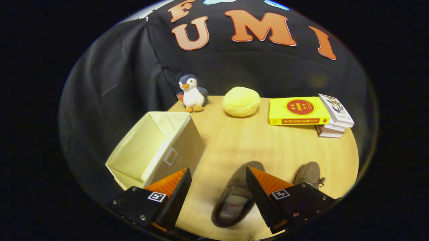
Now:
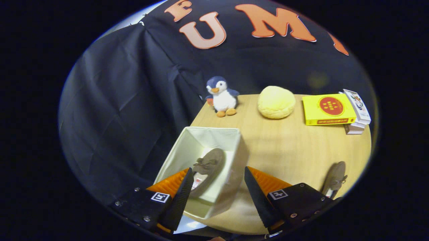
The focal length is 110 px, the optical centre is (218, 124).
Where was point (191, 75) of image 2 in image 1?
[172, 74]
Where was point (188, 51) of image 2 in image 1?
[174, 50]
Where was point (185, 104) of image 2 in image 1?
[162, 101]
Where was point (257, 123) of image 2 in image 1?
[220, 120]
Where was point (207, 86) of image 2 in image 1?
[179, 82]
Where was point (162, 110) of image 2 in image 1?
[139, 104]
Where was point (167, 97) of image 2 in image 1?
[146, 92]
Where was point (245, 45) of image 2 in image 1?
[223, 48]
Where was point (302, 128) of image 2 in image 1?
[265, 127]
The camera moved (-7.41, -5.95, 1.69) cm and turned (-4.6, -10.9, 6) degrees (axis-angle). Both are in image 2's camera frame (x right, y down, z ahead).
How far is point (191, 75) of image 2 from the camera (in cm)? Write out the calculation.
Match in image 1: (172, 74)
Lens distortion: too large to triangulate
Estimated depth ≈ 77.5 cm
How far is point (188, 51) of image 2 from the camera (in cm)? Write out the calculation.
Match in image 1: (174, 50)
Lens distortion: too large to triangulate
Estimated depth ≈ 58.0 cm
